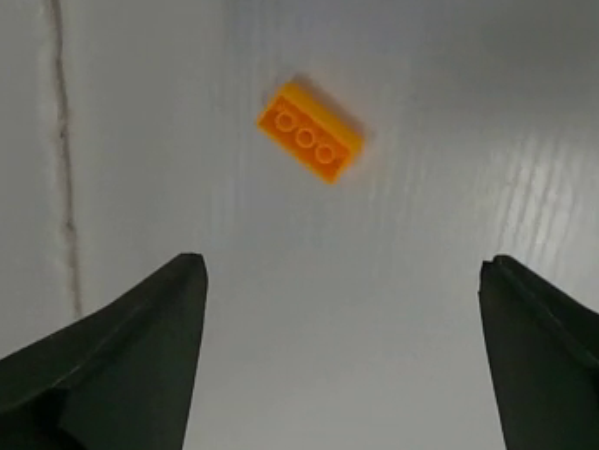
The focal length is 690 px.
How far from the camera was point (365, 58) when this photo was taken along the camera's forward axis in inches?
8.08

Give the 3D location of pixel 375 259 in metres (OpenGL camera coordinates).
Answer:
(0.026, -0.012, -0.234)

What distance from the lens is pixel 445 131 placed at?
0.208 meters

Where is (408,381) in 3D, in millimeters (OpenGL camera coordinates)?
(40, -57, -251)

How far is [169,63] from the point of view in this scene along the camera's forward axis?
8.86 inches

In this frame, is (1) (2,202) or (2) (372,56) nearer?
(2) (372,56)

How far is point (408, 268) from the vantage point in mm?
232

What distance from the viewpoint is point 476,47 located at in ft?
0.638

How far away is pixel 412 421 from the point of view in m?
0.258

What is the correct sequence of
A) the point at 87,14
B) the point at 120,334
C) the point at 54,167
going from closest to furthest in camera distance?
the point at 120,334 < the point at 87,14 < the point at 54,167

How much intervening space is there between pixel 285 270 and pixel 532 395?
0.142 meters

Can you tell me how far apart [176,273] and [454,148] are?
0.107m

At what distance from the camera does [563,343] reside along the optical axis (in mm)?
95

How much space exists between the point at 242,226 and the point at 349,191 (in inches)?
1.65

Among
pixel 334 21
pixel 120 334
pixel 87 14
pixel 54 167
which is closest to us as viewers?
pixel 120 334

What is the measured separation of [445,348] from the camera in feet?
0.790

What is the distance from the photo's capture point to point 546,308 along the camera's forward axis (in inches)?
4.32

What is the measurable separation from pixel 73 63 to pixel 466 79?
0.132 meters

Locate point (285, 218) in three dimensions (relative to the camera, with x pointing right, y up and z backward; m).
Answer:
(-0.004, 0.003, -0.237)

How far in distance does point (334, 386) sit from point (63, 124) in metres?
0.137

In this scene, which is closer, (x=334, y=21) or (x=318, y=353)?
(x=334, y=21)

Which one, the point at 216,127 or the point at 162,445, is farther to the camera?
the point at 216,127

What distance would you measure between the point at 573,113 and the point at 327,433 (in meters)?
0.154
